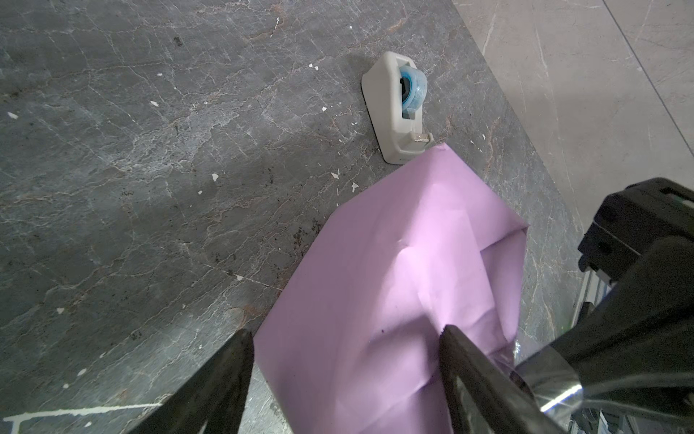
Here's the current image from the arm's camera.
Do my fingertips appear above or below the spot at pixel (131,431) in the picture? above
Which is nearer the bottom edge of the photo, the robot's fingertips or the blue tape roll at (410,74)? the robot's fingertips
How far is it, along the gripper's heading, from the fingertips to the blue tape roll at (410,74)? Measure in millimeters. 242 millimeters
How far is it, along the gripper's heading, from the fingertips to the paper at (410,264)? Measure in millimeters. 12 millimeters
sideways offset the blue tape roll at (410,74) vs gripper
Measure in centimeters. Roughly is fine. 8 centimeters to the right
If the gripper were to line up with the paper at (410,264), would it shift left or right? right
